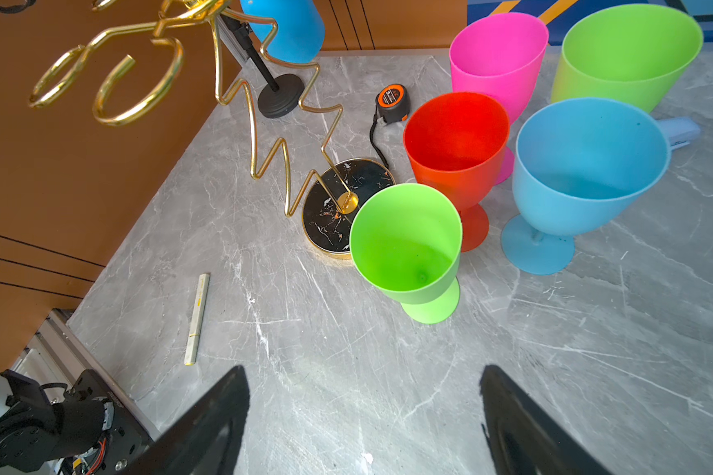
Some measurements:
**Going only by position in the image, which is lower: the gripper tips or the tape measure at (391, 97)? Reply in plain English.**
The gripper tips are lower in the image.

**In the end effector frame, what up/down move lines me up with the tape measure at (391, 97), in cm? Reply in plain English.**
The TCP, moving up or down in the tool frame to center on the tape measure at (391, 97), needs to go 6.0 cm up.

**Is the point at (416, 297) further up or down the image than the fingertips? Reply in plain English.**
The point at (416, 297) is further up in the image.

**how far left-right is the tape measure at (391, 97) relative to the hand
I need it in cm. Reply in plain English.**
The TCP must translate sideways to align with the tape measure at (391, 97), by 3.9 cm to the right.

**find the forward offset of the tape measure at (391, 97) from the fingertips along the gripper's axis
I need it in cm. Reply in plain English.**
Counting only the direction the gripper points, the tape measure at (391, 97) is ahead of the jaw tips by 43.3 cm.

